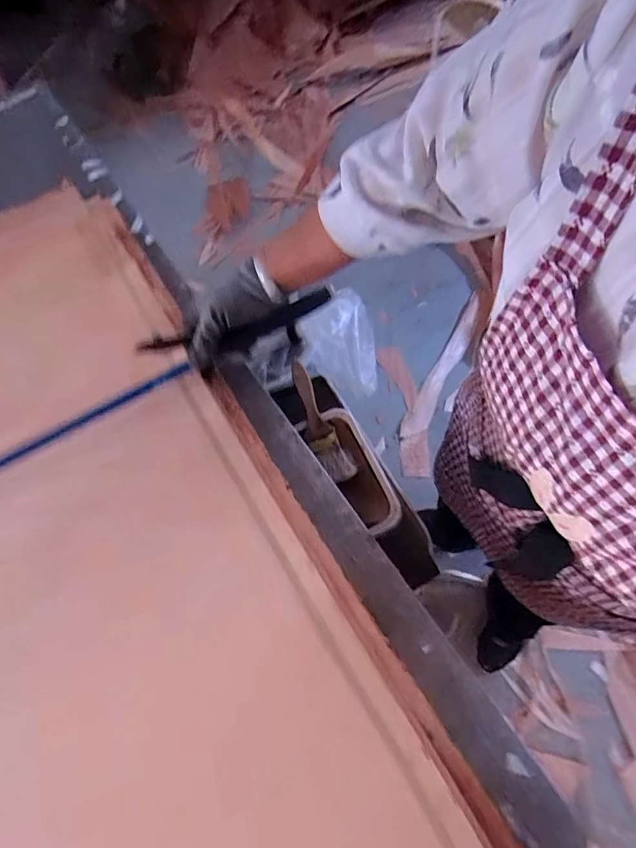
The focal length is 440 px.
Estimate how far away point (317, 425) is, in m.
0.583
